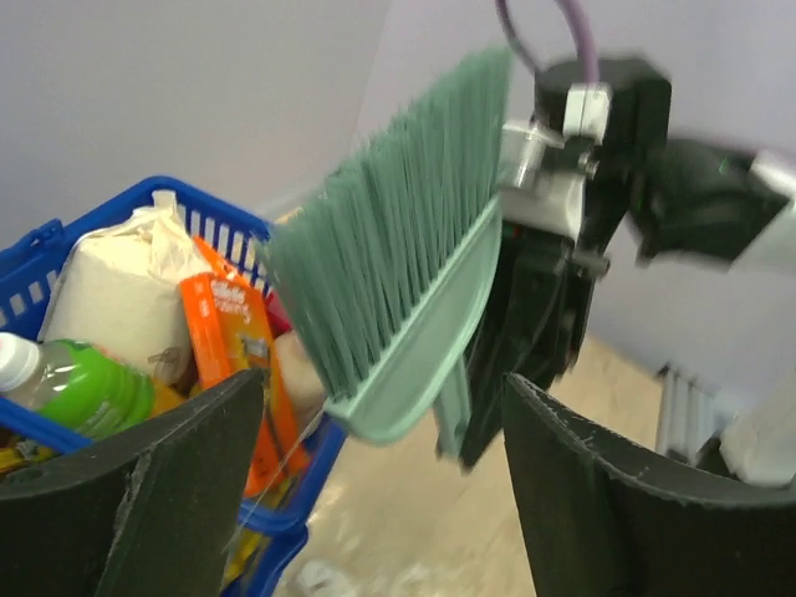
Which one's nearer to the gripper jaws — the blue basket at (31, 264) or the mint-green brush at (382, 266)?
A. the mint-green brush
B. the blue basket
A.
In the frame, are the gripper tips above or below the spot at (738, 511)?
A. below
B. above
B.
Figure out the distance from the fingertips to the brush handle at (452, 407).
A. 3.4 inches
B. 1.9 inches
A.
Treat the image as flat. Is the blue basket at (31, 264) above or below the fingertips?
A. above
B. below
A.
